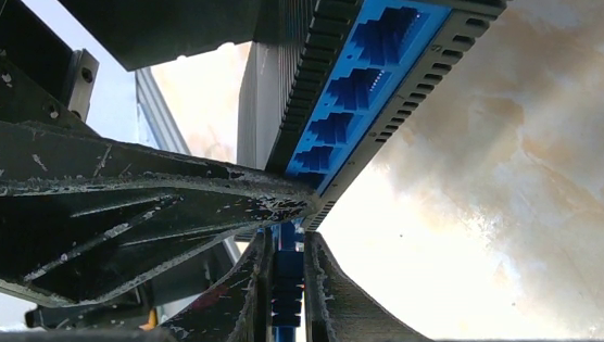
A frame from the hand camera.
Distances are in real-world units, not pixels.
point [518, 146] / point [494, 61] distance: 0.025 m
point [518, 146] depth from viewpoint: 0.134 m
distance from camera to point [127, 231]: 0.125 m
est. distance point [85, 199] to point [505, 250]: 0.121 m
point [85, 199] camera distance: 0.112 m
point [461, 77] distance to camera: 0.148 m
